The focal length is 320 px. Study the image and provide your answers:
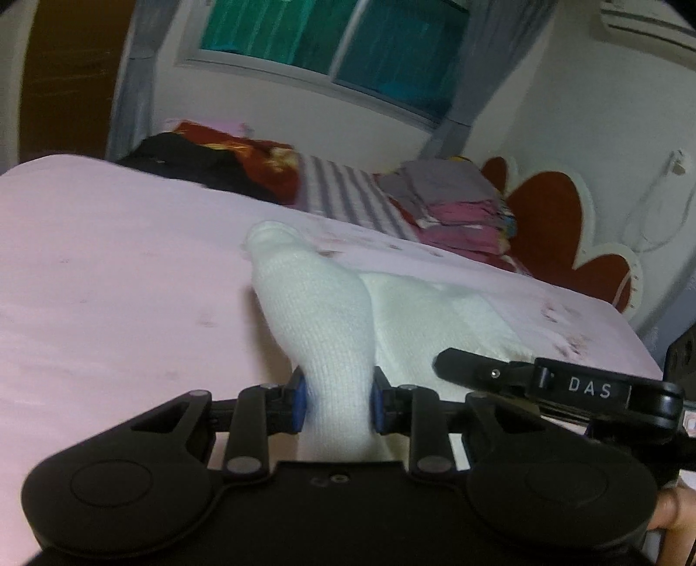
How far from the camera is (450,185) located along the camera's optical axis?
1570mm

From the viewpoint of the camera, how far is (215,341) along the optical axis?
0.938 feet

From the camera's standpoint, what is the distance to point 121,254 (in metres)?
0.31

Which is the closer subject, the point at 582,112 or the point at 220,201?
the point at 220,201

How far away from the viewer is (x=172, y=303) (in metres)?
0.30

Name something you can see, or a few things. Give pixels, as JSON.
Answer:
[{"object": "white garment", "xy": [322, 331]}]

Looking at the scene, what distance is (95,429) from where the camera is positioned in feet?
0.57

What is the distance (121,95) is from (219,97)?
0.58 meters

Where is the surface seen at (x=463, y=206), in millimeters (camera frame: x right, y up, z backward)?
(604, 431, -1471)

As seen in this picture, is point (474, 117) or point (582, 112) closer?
point (582, 112)

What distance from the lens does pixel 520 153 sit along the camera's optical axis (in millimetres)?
1734

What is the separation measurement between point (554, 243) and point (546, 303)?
3.188 ft

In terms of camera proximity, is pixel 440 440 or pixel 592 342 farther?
pixel 592 342

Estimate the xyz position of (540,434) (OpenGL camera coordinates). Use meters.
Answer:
(0.050, -0.035, -0.064)

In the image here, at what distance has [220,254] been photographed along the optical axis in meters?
0.38

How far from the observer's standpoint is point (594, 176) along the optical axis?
1196 mm

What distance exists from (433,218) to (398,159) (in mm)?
693

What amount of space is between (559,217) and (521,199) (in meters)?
0.31
